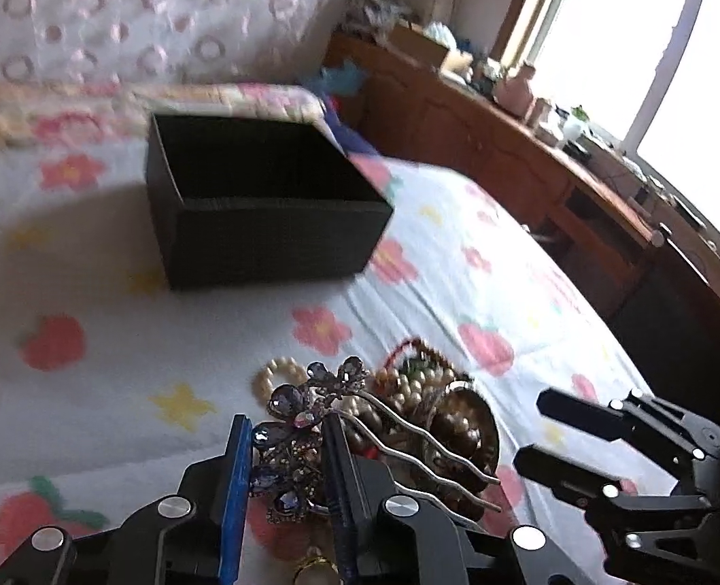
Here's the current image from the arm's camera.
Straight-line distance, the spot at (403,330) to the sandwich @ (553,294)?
No sandwich in view.
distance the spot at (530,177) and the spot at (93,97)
143.2 centimetres.
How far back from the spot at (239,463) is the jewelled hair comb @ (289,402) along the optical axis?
4.9 centimetres.
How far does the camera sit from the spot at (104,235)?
22.0 centimetres.
